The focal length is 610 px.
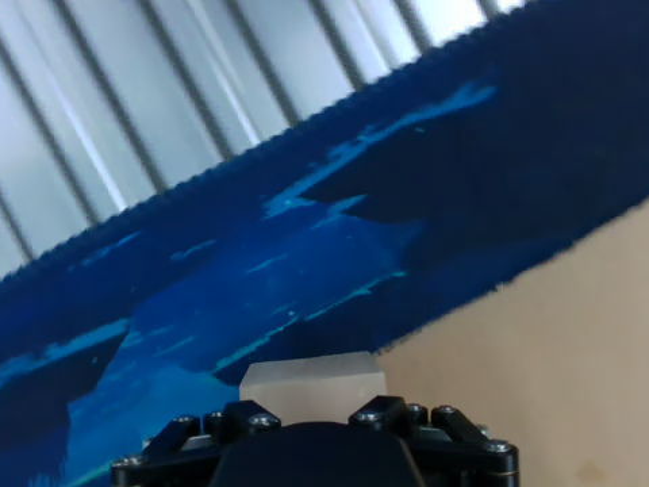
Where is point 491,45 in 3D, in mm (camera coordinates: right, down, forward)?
(88, -105, 327)

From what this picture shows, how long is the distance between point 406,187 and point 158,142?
13.4cm

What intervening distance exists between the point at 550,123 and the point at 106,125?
236 mm

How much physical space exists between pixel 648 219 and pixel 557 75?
0.295 ft

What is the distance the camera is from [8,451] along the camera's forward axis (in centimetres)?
32.4

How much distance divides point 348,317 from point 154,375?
0.354ft

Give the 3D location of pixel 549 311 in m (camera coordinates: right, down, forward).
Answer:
(0.119, 0.036, 0.323)

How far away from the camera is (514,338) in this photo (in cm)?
32.3

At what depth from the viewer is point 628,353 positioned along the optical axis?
323 millimetres

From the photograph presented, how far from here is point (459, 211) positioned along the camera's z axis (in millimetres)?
326

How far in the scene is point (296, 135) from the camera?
0.33 m

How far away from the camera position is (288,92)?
1.070 feet

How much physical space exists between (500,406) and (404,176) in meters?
0.13

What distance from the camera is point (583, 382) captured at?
323mm

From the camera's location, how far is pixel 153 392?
0.33 m

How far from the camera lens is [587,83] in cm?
32.8

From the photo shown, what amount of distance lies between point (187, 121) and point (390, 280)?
0.14 metres

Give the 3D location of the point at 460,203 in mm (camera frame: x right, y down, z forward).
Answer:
(72, -21, 326)
